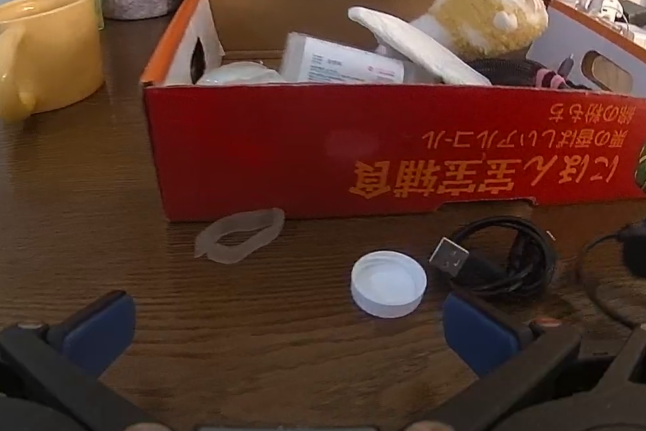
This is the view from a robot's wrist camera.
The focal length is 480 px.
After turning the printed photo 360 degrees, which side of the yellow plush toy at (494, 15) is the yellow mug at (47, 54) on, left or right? left
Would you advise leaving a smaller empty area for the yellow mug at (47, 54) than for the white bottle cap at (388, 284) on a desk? no
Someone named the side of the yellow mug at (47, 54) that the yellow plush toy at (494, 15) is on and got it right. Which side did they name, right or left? right
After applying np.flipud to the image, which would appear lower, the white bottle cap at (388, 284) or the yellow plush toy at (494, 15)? the yellow plush toy
